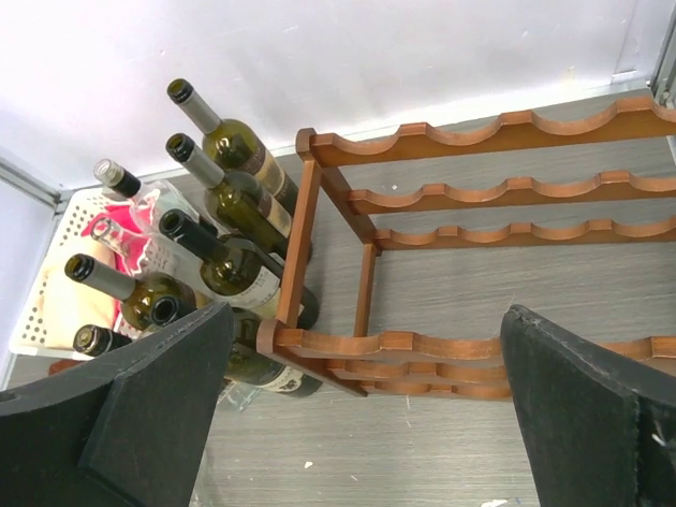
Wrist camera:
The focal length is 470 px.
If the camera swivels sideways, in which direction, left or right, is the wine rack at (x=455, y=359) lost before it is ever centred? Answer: left
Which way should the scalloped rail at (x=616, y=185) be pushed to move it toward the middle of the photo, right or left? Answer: left
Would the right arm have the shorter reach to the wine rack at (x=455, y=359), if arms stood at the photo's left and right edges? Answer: yes
